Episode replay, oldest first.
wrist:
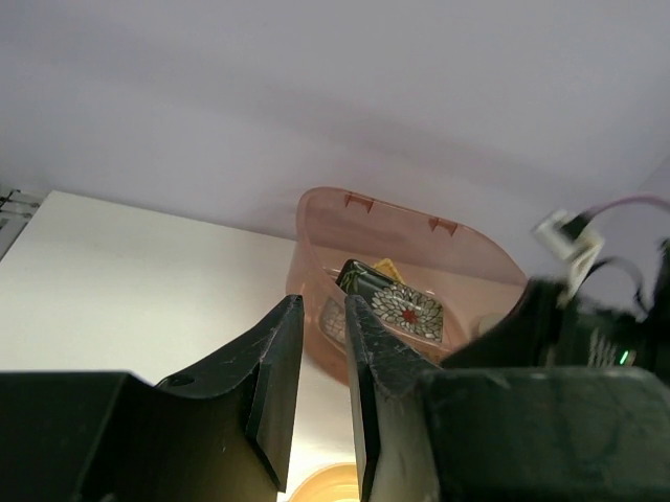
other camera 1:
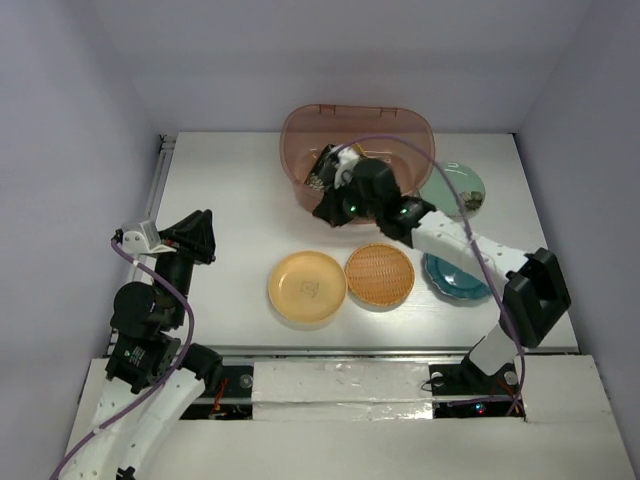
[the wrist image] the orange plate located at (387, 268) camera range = 73.4 centimeters.
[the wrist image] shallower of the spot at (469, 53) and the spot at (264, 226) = The spot at (469, 53).
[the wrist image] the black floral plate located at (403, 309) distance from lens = 67.7 centimeters.
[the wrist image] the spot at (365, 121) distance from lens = 68.3 centimeters.
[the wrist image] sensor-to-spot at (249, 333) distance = 10.4 centimeters.
